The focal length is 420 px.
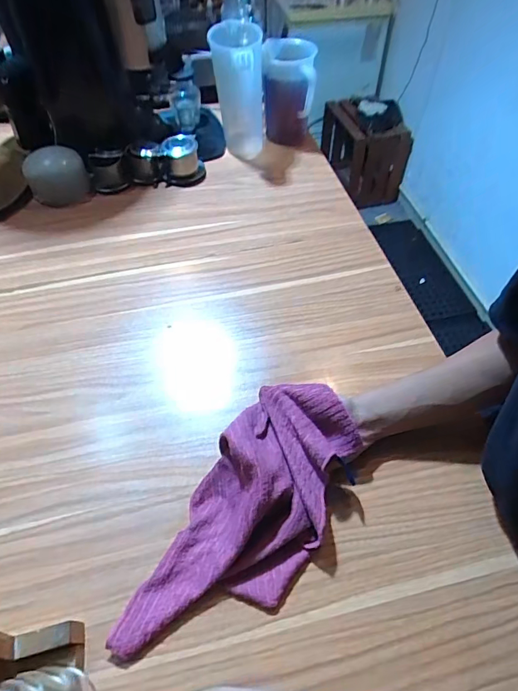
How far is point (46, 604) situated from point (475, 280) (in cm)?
215.3

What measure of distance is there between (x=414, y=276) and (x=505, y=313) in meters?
1.90

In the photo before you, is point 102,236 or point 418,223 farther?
point 418,223

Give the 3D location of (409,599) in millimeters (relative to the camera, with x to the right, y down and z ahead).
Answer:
(150, 253, 416)

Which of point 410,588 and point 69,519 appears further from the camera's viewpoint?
point 69,519

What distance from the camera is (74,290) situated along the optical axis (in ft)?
2.23

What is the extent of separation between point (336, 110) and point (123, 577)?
2.63 metres

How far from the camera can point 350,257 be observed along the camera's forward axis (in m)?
0.72

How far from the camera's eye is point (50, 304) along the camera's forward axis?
666 mm

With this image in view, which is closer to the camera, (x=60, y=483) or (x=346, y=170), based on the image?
(x=60, y=483)

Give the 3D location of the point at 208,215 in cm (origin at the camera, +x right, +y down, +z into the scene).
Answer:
(-9.9, -25.1, 80.8)

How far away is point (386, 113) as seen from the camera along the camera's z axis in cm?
228.1

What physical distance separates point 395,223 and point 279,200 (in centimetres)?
181.9

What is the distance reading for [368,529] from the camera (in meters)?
0.46

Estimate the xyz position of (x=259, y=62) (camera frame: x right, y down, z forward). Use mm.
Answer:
(1, -529, 782)

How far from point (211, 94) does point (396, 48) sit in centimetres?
152.3

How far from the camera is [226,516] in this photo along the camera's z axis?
17.89 inches

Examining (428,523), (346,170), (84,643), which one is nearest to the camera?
(84,643)

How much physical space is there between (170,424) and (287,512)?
186mm

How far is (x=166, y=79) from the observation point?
877mm

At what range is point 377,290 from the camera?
66.8cm

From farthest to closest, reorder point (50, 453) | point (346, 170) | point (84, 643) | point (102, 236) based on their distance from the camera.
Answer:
point (346, 170) → point (102, 236) → point (50, 453) → point (84, 643)

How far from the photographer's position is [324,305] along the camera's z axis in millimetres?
651
